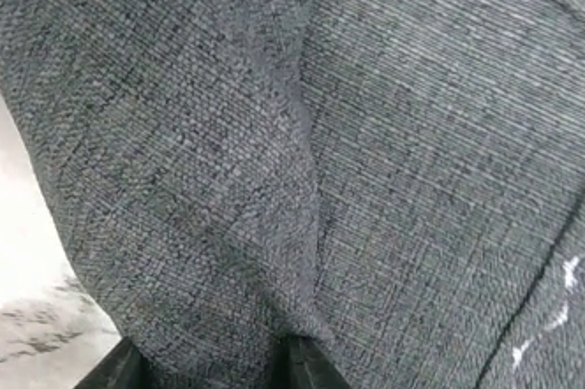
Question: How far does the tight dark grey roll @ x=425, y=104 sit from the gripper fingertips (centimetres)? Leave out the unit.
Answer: 6.8

